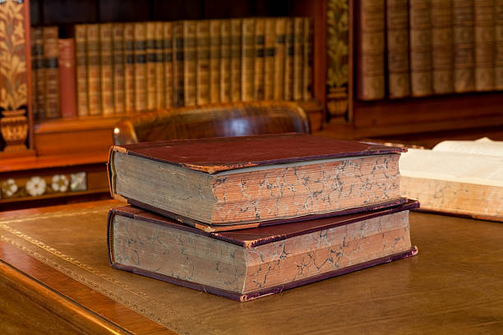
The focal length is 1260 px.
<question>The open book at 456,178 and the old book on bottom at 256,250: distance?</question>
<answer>They're about 0.43 m apart.</answer>
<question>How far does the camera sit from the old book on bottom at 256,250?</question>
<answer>1.35 m from the camera.</answer>
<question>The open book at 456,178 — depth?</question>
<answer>Looks like 1.68 m.</answer>
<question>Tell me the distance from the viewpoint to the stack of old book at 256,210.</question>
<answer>I'd estimate 1.38 m.</answer>
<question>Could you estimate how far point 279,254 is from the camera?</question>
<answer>Close to 1.37 m.</answer>
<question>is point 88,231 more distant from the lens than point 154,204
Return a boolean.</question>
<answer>True</answer>
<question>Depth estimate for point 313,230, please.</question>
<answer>Its depth is about 1.39 m.</answer>
